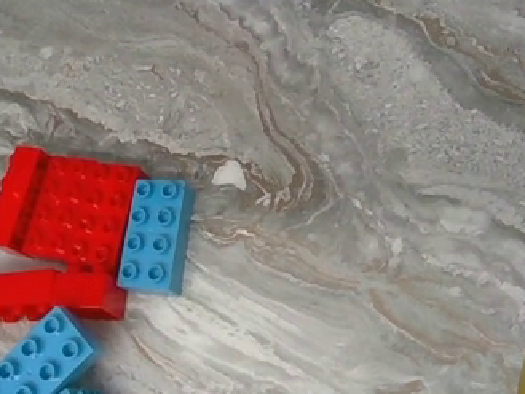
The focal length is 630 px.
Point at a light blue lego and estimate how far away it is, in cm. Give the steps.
Position in the image: (152, 267)
Endpoints: (149, 290), (164, 181)
Size in pixels = sqrt((164 - 149)^2 + (290 - 181)^2) = 110 px
Physical size: about 6.2 cm
Distance = focal length * physical size / size in pixels = 630 * 6.2 / 110 = 35.5 cm
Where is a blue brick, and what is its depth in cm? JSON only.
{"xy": [56, 351], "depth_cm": 32.0}
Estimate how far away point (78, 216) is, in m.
0.374
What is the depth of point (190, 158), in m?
0.391
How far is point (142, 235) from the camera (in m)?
0.357
